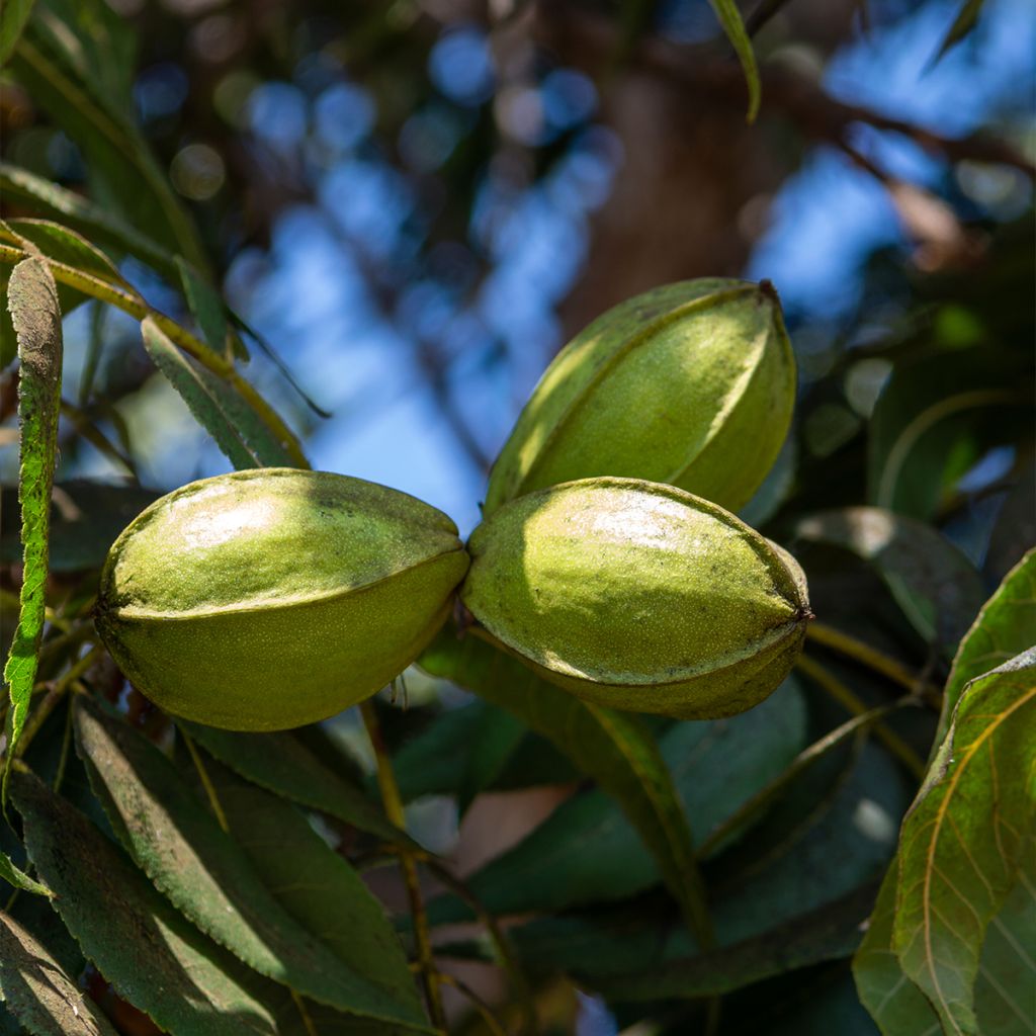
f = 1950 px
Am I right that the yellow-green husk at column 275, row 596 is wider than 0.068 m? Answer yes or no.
No

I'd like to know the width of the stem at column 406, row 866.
0.002 m

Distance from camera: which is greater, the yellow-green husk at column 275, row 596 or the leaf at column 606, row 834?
The leaf

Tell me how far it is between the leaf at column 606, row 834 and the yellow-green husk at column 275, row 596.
0.109 m

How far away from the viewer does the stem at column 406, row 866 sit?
0.279 m

